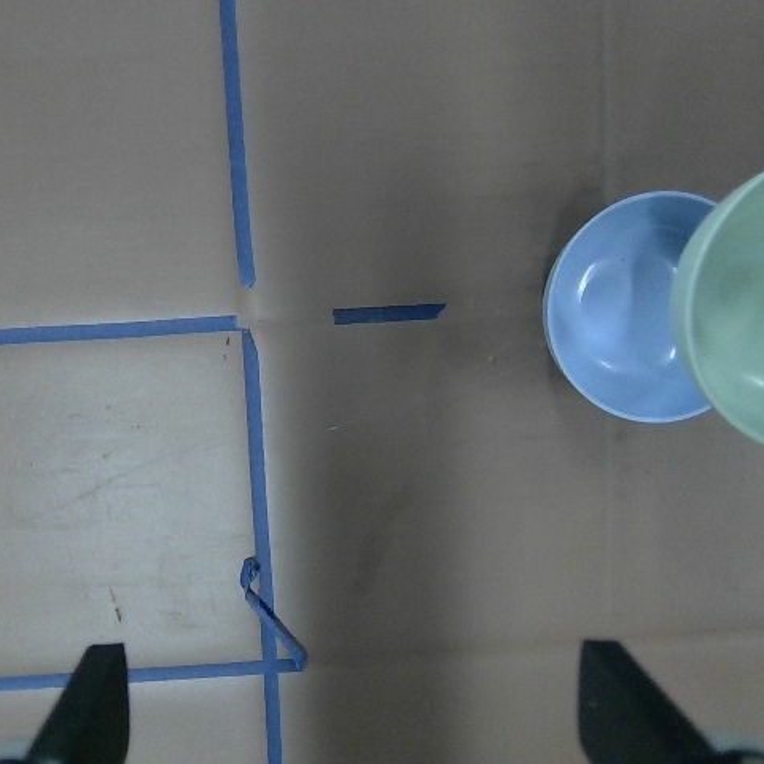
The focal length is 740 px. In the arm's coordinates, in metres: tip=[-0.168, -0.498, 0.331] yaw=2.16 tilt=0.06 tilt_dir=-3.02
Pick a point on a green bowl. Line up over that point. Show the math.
Green bowl: pixel (739, 279)
Spot straight below the gripper: (310, 443)
Error right in the image ≈ 0.229 m
Error up in the image ≈ 0.096 m
Image right, in the arm's axes = (cos(yaw), sin(yaw)) = (cos(2.16), sin(2.16)) = (-0.556, 0.831)
Image up, in the arm's axes = (-sin(yaw), cos(yaw)) = (-0.831, -0.556)
Move = error right · image right + error up · image up = 0.229 · (-0.556, 0.831) + 0.096 · (-0.831, -0.556) = (-0.207, 0.137) m
New position = tip + move = (-0.168, -0.498) + (-0.207, 0.137) = (-0.375, -0.361) m
Length of the move = √((-0.207)² + 0.137²) = 0.248 m
Already lined up (within 0.02 m)? 0.248 ≥ 0.02, so no
